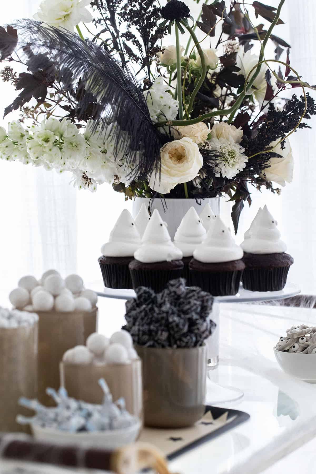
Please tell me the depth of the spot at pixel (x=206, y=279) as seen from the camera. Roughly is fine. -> 114 centimeters.
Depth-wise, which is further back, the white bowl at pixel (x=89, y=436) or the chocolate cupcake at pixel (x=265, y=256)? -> The chocolate cupcake.
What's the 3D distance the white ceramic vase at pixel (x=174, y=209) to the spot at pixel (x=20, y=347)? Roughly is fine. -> 47 centimeters.
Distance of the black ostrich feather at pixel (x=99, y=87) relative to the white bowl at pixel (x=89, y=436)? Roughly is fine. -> 50 centimeters.
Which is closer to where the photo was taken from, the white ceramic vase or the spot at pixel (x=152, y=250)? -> The spot at pixel (x=152, y=250).
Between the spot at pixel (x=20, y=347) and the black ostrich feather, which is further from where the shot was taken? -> The black ostrich feather.
